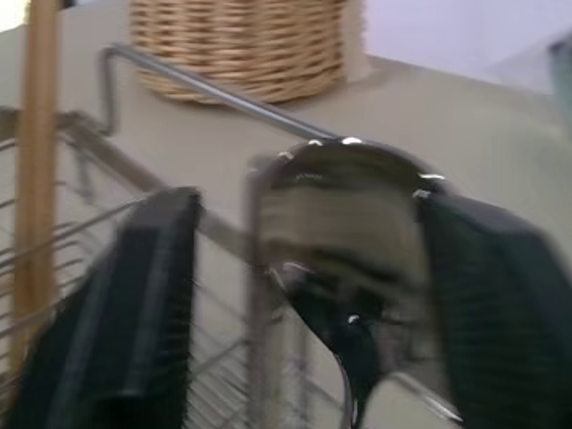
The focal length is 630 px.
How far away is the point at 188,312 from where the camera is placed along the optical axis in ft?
0.265

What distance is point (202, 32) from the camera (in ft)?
1.601

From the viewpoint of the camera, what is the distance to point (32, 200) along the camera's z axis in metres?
0.218

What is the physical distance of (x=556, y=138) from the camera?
498mm

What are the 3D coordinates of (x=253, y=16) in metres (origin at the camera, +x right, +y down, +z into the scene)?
(-0.025, -0.154, 0.485)

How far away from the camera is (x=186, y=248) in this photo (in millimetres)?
83

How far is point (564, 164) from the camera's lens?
1.543 feet

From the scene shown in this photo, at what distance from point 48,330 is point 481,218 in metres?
0.056

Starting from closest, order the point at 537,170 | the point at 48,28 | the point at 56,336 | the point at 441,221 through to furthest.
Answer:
the point at 56,336 < the point at 441,221 < the point at 48,28 < the point at 537,170

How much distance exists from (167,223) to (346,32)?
0.516m

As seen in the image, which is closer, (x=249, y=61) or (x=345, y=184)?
(x=345, y=184)

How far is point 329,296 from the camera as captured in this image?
109 millimetres

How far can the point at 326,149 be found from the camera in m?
0.105

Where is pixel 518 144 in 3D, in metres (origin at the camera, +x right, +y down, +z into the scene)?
(0.171, -0.053, 0.491)

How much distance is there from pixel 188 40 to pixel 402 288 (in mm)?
426

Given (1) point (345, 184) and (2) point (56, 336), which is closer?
(2) point (56, 336)

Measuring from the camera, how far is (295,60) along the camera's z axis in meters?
0.524

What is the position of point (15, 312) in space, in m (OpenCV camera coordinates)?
(-0.096, 0.035, 0.218)

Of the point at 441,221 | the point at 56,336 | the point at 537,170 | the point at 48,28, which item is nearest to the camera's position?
the point at 56,336

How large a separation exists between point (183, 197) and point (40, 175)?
148mm

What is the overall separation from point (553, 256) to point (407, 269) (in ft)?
0.099

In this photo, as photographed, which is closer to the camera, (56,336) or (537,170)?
(56,336)

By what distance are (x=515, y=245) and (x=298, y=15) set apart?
0.461 m
